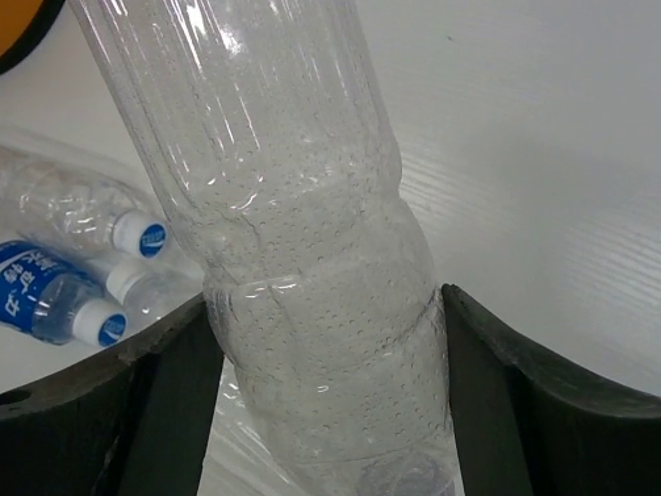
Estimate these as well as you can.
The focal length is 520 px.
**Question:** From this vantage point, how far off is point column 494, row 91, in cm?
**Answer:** About 29.6 cm from the camera.

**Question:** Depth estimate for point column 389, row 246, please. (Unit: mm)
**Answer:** About 135 mm.

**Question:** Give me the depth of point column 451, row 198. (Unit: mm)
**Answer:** Approximately 305 mm.

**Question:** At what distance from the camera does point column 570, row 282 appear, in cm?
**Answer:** Looks like 27.7 cm.

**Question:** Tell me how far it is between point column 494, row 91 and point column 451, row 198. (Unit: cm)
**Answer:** It comes to 6.7 cm.

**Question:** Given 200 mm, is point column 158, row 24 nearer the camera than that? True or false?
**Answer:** true

